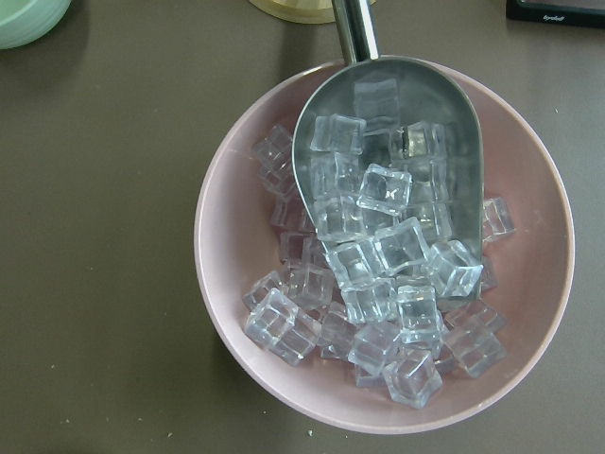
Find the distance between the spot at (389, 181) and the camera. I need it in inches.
I'd estimate 9.2 in.
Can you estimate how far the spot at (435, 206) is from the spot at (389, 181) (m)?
Looks like 0.031 m.
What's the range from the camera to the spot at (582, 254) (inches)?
The camera is 12.9 in from the spot at (582, 254).
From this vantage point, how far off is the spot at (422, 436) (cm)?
The camera is 30.9 cm from the spot at (422, 436).
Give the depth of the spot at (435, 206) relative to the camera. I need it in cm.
I'd say 24.3 cm.
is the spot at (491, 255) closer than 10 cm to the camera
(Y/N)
N
